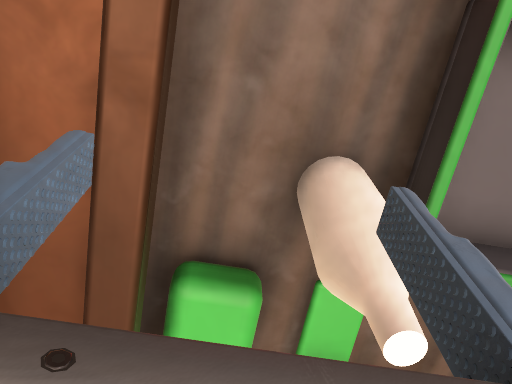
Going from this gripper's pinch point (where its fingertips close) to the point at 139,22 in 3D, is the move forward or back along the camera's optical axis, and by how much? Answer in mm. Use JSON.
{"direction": "forward", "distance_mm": 105}

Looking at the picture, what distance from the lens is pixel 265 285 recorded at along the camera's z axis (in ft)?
1.62

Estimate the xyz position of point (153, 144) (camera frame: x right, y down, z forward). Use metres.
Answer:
(-0.076, -0.035, 0.349)

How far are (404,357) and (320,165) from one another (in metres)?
0.21

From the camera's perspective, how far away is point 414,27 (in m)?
0.40

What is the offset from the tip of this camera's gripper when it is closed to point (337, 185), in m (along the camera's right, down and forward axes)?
(0.072, -0.002, 0.171)

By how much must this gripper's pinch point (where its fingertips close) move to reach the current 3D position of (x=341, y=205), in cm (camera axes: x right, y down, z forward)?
(6.9, 1.3, 13.8)

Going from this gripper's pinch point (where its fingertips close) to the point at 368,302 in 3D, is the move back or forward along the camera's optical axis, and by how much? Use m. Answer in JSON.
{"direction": "forward", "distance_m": 0.072}

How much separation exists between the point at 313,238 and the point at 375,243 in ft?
0.19

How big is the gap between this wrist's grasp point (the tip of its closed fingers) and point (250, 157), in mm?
234

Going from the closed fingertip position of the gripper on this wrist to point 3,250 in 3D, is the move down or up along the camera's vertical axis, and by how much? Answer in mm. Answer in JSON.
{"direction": "down", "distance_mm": 19}

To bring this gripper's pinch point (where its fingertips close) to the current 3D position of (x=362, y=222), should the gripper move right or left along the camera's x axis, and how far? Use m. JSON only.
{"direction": "right", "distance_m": 0.078}

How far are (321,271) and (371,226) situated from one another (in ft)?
0.16

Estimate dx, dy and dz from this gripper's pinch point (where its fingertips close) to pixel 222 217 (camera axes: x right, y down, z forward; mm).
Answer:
(-27, 28, 255)

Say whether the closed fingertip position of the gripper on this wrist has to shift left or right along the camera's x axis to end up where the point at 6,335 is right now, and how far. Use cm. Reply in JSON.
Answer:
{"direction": "left", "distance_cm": 3.1}

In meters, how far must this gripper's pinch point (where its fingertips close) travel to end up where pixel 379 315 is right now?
0.12

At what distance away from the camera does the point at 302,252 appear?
0.48 m

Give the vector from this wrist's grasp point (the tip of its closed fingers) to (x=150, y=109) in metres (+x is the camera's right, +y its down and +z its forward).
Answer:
(-0.069, -0.056, 0.128)

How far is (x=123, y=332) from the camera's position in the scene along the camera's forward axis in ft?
0.25

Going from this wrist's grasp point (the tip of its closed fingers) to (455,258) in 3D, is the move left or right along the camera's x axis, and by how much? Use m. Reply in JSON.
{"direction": "right", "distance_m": 0.070}
